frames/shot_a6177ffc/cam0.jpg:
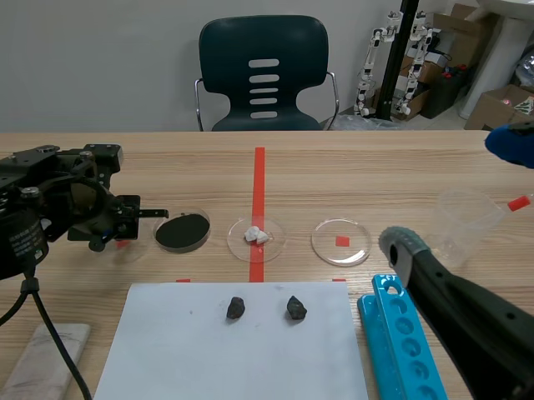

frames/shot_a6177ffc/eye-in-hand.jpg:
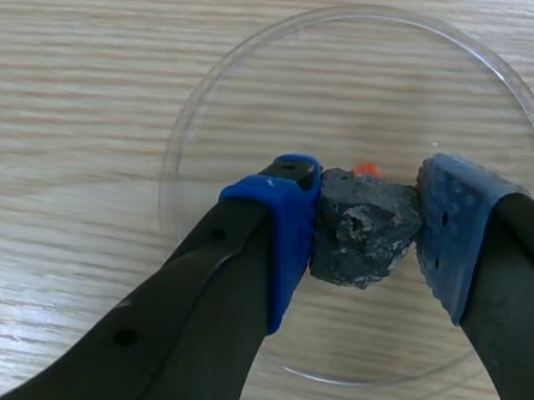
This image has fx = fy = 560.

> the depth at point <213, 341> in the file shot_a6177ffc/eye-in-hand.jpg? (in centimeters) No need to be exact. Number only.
9
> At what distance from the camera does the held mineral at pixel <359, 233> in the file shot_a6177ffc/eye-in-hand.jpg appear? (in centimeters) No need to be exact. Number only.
13
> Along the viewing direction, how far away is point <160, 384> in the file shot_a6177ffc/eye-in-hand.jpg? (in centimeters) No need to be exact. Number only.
7
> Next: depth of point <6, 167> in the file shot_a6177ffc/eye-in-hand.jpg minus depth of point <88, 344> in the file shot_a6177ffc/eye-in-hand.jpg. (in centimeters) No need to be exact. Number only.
8
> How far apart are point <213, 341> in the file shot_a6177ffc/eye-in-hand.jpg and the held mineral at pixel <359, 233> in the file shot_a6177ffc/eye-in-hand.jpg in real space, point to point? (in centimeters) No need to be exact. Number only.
5
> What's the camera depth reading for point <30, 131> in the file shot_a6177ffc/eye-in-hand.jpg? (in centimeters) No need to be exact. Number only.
15
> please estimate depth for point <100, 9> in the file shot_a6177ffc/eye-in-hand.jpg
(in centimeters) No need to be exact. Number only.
14
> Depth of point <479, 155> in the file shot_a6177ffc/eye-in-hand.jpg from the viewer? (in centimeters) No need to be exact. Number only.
13
